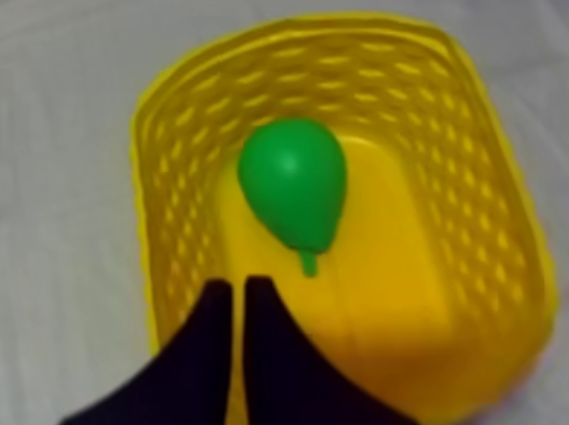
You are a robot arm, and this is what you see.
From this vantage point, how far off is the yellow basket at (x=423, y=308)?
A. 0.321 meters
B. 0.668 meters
A

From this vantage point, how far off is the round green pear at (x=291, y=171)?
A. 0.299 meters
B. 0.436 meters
A

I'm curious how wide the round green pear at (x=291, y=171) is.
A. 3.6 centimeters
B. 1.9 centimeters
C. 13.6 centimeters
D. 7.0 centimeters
D

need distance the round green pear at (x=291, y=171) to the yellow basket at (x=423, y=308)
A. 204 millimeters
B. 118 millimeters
B

